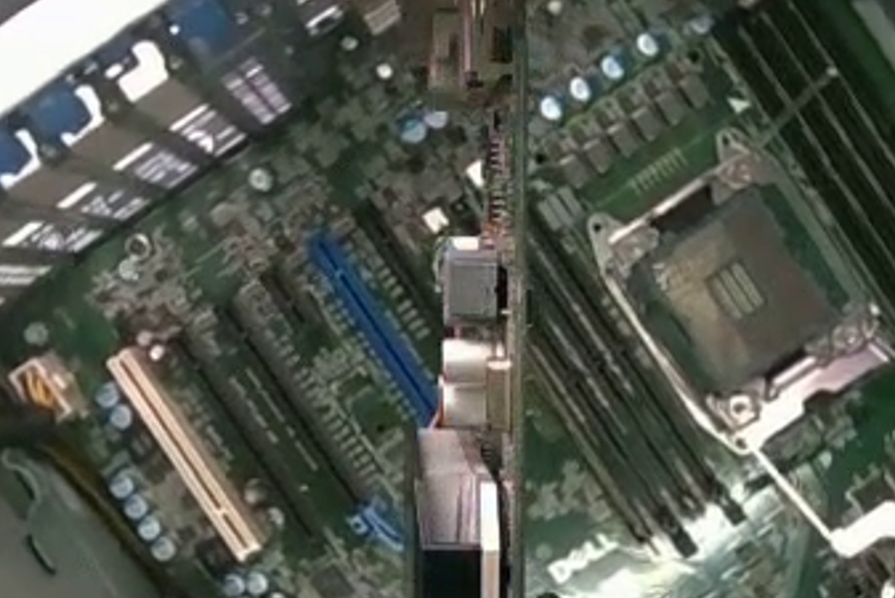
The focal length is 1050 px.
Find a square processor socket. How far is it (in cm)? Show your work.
Location: (731, 283)
Opposite edges: (697, 226), (782, 364)
Size in the image = √((782 − 697)² + (364 − 226)²) = 162 px
Actual size ≈ 5.9 cm
Depth = focal length × actual size ÷ size in the image = 1050 × 5.9 ÷ 162 = 38.2 cm
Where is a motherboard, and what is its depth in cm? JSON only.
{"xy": [816, 410], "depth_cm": 37.8}
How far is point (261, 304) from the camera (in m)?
0.383
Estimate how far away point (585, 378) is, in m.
0.381
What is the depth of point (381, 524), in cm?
37.2
